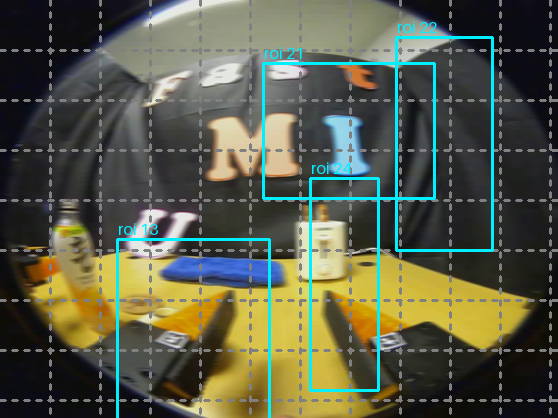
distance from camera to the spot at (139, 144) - 31.4 inches
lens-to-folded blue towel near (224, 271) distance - 17.0 inches
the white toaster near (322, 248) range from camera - 17.2 inches
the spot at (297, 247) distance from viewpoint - 18.8 inches
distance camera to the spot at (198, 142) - 30.4 inches
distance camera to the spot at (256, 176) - 29.4 inches
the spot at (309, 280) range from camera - 17.7 inches
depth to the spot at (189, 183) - 30.2 inches
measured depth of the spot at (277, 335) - 8.4 inches
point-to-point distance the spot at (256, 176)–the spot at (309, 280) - 19.7 inches
